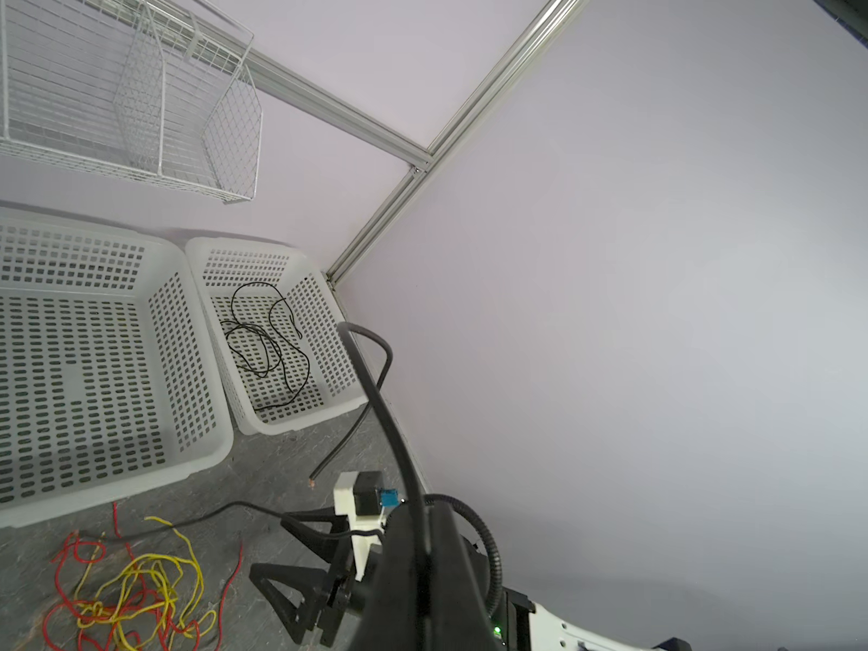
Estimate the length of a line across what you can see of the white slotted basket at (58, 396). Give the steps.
Actual span ≈ 35.3 cm
Edges: (63, 218), (63, 514)
Apparent span = 514 - 218 = 296 px
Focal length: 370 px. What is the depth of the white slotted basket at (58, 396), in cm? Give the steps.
Distance from the camera = focal length · actual span / apparent span = 370 · 35.3 / 296 = 44.1 cm
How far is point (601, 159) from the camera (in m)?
0.646
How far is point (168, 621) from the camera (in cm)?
42.8
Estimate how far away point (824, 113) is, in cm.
49.0
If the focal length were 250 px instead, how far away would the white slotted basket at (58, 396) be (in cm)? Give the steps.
Distance from the camera = focal length · actual span / apparent span = 250 · 35.3 / 296 = 29.8 cm
